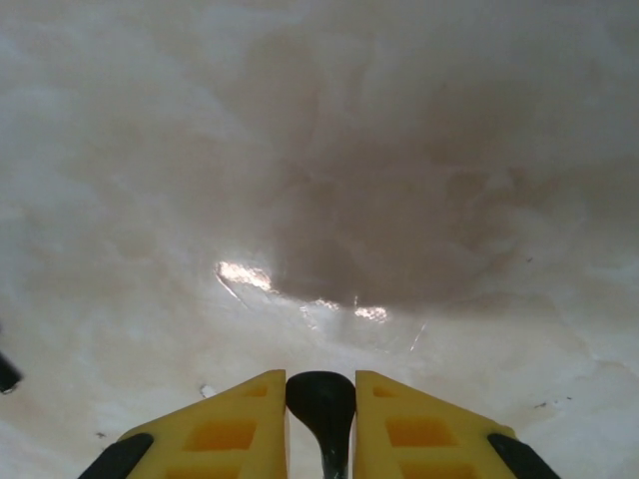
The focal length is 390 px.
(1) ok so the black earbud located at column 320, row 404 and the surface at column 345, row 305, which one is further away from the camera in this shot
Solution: The surface at column 345, row 305 lies farther out.
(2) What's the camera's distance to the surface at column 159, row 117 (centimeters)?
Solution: It's roughly 9.5cm from the lens.
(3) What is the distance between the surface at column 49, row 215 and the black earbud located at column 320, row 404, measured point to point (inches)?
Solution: Around 3.6in, point to point.
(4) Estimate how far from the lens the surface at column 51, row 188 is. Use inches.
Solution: Around 4.2in.
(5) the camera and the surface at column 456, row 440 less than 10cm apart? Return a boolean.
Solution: True
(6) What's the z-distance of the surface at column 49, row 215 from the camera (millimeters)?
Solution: Looks like 109mm.
